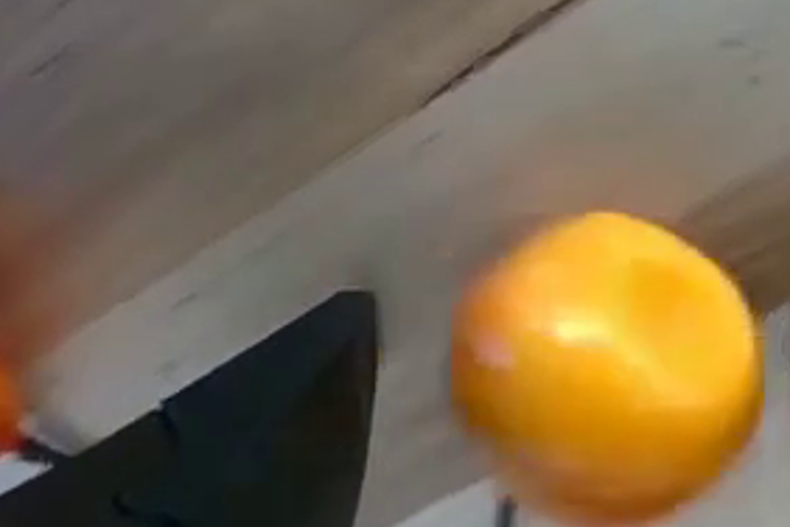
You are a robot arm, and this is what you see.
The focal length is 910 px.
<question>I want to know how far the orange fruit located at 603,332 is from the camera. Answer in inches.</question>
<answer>3.6 in.</answer>
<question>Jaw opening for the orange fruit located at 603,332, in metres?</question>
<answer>0.031 m.</answer>
